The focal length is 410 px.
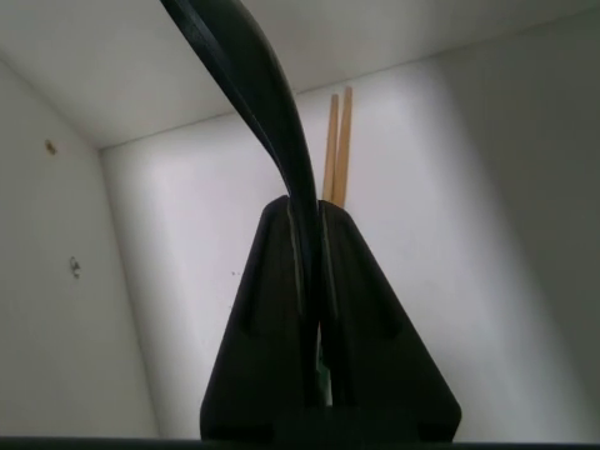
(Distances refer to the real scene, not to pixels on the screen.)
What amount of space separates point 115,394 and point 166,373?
5.0cm

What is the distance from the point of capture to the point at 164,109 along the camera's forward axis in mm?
248

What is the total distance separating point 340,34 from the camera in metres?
0.236

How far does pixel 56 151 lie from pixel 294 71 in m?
0.145

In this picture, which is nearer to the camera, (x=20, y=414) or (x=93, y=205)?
(x=20, y=414)

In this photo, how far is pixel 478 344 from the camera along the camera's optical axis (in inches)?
10.37

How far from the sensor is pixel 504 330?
0.265 m

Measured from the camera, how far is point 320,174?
0.926 feet

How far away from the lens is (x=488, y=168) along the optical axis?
0.958 feet

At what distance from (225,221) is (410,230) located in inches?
4.90

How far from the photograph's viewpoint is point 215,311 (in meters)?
0.252

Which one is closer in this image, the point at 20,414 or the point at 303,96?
the point at 20,414

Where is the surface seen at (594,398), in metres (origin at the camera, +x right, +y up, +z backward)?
(0.174, -0.103, -0.253)

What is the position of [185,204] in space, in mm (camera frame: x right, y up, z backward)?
(-75, 14, -266)

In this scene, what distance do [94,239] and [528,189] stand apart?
27.9 centimetres

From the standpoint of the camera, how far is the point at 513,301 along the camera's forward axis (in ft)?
0.884

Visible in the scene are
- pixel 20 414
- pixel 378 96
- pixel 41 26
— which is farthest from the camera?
pixel 378 96

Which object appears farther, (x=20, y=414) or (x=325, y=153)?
(x=325, y=153)

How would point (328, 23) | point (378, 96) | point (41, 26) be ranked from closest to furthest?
point (41, 26), point (328, 23), point (378, 96)

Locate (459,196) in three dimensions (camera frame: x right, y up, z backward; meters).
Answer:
(0.109, 0.019, -0.288)

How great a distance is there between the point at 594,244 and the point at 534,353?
0.269 feet

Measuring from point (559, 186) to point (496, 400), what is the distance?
14.7 centimetres

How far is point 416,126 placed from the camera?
300 mm
